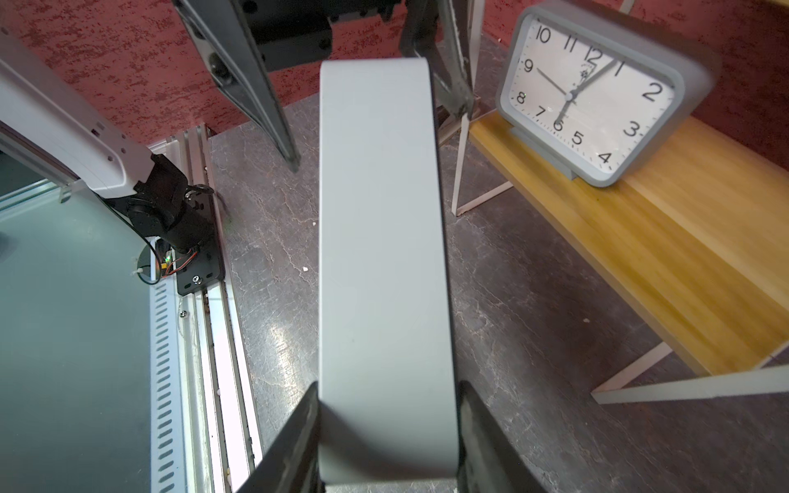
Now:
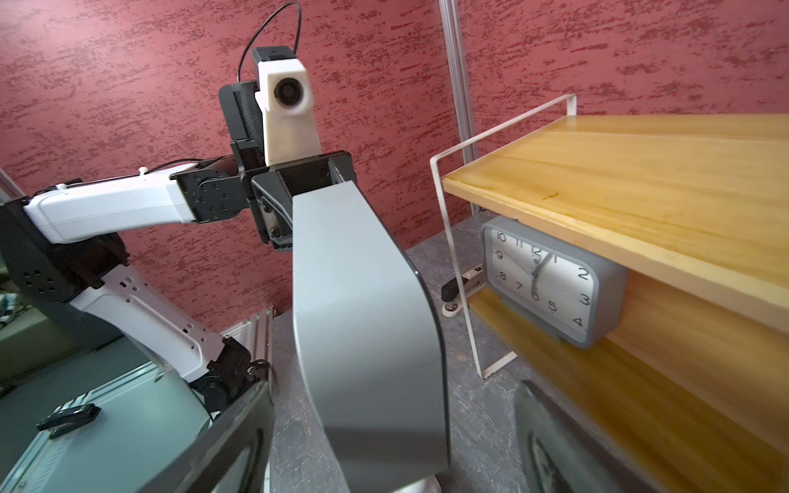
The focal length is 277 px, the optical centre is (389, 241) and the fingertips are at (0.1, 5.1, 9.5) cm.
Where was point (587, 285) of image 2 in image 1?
[648, 109]
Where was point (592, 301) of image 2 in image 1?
[650, 129]
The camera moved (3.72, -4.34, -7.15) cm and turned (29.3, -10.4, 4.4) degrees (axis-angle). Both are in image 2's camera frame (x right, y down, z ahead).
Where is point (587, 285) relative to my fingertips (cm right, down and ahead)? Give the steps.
Same point in image 1: (648, 109)
Lens distortion: small
Corrected for the turn = (648, 109) rotated by (-29.3, 10.4, -4.4) degrees = (709, 228)
Parallax in x = 709 − 587 = 122 px
Pixels from centre = 709 − 389 = 320 px
Depth = (focal length × move right − pixels from centre × move ahead) / parallax = (277 × 3.72 − 320 × (-7.15)) / 122 = (1030.44 − (-2288)) / 122 = 3318.44 / 122 = 27.2 cm
Right of the camera ≈ 19.4 cm
Down from the camera ≈ 4.1 cm
From the fingertips = (right, down, depth) − fingertips = (19.4, 4.1, 27.2) − (0.1, 5.1, 9.5) = (19.3, -1.0, 17.7) cm
If I closed now, would that point be between the fingertips? no
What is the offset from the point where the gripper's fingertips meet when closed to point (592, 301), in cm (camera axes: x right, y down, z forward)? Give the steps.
Same point in image 1: (650, 129)
Lens distortion: small
Corrected for the turn = (650, 129) rotated by (-29.3, 10.4, -4.4) degrees = (725, 246)
Parallax in x = 725 − 592 = 133 px
Pixels from centre = 725 − 389 = 336 px
Depth = (focal length × move right − pixels from centre × move ahead) / parallax = (277 × 3.72 − 336 × (-7.15)) / 133 = (1030.44 − (-2402.4)) / 133 = 3432.84 / 133 = 25.8 cm
Right of the camera ≈ 19.0 cm
Down from the camera ≈ 5.3 cm
From the fingertips = (right, down, depth) − fingertips = (19.0, 5.3, 25.8) − (0.1, 5.1, 9.5) = (18.9, 0.2, 16.3) cm
If I closed now, would that point be between the fingertips? no
